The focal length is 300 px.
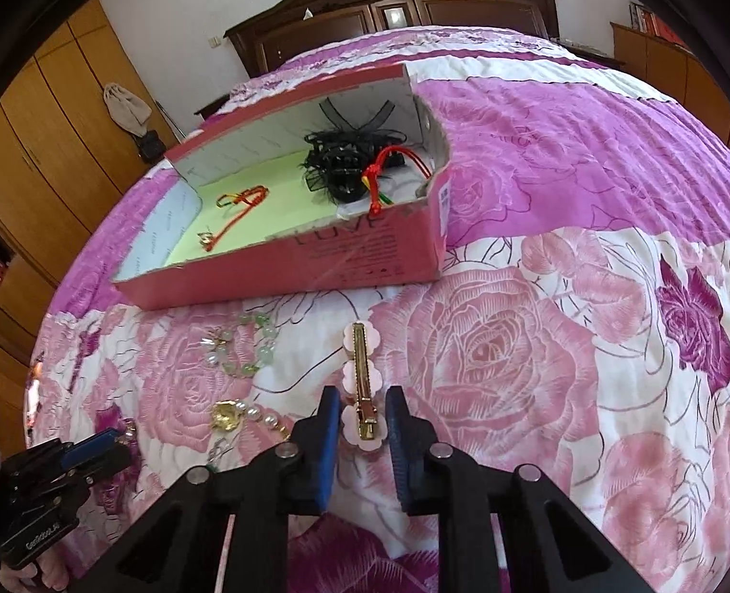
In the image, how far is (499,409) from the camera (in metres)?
0.10

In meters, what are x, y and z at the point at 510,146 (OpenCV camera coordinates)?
(0.122, -0.129, 0.203)

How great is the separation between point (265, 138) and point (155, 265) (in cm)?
16.8

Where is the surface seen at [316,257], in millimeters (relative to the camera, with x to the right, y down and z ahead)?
(-24, -19, 142)

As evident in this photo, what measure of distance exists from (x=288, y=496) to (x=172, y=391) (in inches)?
5.90

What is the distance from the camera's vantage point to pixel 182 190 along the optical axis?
11.05 inches

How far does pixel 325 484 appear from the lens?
0.06 meters

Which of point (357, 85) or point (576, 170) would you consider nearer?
point (576, 170)

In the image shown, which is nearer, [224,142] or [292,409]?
[292,409]

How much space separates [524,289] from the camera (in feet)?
0.43

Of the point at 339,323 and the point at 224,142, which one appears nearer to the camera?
the point at 339,323

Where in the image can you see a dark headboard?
(397, 17)

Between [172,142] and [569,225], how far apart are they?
2.63 metres

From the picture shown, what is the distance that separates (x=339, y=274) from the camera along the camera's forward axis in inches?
6.02

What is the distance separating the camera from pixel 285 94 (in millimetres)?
202

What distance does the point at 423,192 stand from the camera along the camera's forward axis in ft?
0.39

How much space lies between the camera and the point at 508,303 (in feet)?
0.43

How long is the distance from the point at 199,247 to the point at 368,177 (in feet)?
0.60
